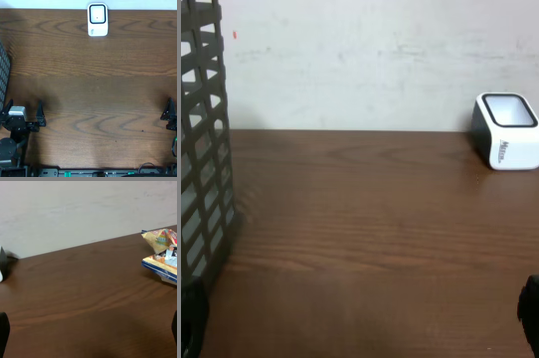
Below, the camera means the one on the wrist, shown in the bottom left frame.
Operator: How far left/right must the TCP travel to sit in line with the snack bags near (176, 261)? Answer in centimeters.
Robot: 16.2 cm right.
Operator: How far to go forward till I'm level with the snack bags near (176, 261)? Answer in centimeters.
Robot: 20.3 cm.
